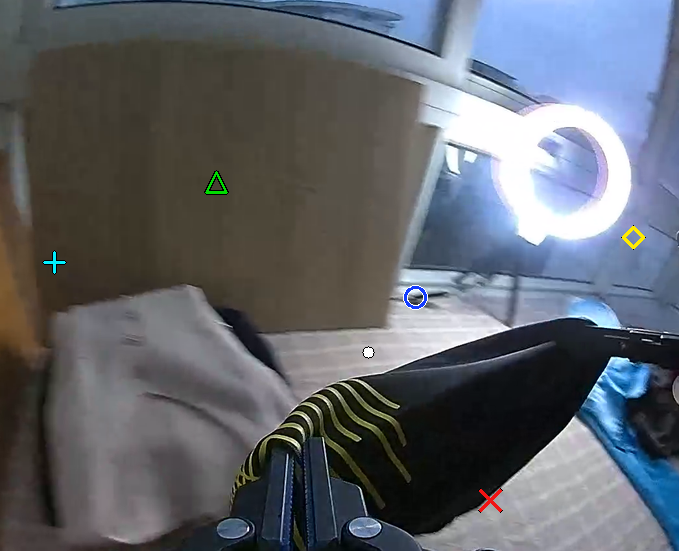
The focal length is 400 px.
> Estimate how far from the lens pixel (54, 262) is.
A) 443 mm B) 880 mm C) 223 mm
A
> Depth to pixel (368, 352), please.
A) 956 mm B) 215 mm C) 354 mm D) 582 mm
D
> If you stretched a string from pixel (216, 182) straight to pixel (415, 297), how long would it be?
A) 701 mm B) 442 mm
B
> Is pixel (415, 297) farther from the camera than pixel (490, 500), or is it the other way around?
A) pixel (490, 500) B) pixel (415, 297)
B
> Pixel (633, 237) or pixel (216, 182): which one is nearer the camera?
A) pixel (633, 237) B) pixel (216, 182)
B
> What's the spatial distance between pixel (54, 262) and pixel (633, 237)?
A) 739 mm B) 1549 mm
B
